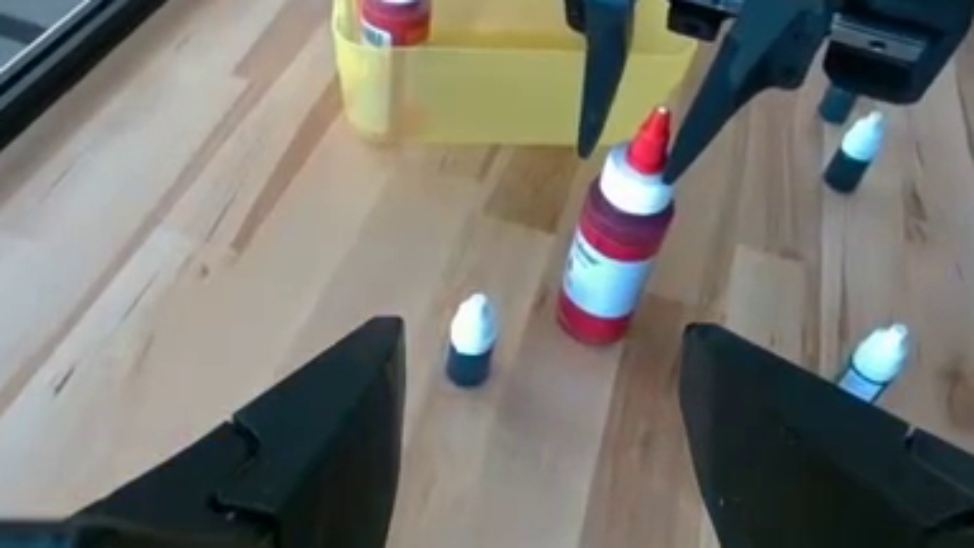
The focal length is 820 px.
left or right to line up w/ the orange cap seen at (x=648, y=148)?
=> Right
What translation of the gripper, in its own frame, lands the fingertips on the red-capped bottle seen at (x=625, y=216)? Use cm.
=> 4.4 cm right / 5.0 cm down / 20.0 cm forward
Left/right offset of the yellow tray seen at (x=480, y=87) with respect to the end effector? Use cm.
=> 1.3 cm left
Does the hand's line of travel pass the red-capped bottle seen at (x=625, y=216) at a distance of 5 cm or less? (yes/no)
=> No
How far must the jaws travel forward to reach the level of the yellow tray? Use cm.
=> 32.5 cm
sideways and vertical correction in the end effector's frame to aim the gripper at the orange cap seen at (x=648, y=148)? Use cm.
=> 5.1 cm right / 2.4 cm down
